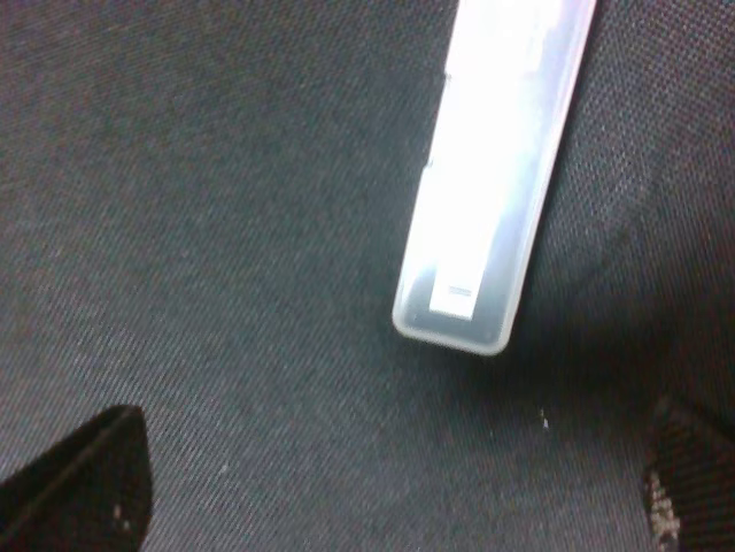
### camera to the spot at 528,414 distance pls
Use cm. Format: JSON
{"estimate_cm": 22.9}

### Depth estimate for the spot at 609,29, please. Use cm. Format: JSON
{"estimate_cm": 20.5}

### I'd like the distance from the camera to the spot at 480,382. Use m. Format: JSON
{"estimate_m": 0.230}

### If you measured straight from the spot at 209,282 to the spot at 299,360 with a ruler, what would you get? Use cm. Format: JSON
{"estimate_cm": 4.0}

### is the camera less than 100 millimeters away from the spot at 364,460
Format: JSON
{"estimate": false}

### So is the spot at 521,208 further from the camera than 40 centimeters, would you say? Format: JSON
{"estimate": false}

